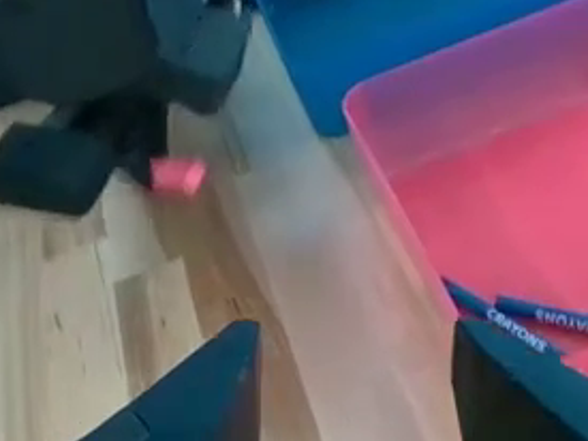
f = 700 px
How far back from the lens is the point at x=368, y=95 in cm? Reply in plain English. Along the camera's viewing axis, the point at x=368, y=95 is 37.4 cm out.
Taking 60 cm as the threshold, is the point at x=37, y=305 beyond it from the camera? Return a boolean. False
The point at x=255, y=285 to the point at x=456, y=71, how far in cm? Reply in plain English. The actual distance between the point at x=255, y=285 and the point at x=456, y=71 is close to 16.1 cm.
From the camera, how far is the point at x=456, y=71 in cm? Reply in plain English. The distance from the camera to the point at x=456, y=71 is 38.0 cm.
How far is the point at x=118, y=384 from where the picture was taken in cm? Reply in plain English. In this image, the depth of the point at x=118, y=384 is roughly 36.6 cm.
